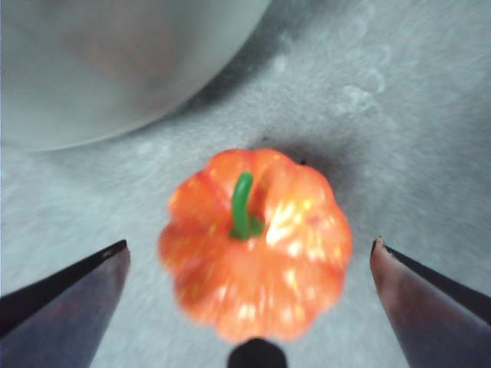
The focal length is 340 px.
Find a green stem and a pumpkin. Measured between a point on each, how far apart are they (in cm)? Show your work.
Green stem: pixel (248, 226), depth ≈ 13.0 cm
Pumpkin: pixel (255, 243), depth ≈ 13.4 cm
Gap in the image plane ≈ 0.8 cm
Depth gap = 13.4 - 13.0 = 0.4 cm
Total distance = √(gap in the image plane² + depth gap²) = √(0.8² + 0.4²) = 0.9 cm
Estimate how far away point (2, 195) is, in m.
0.199
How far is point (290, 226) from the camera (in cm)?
13.4
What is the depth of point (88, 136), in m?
0.153
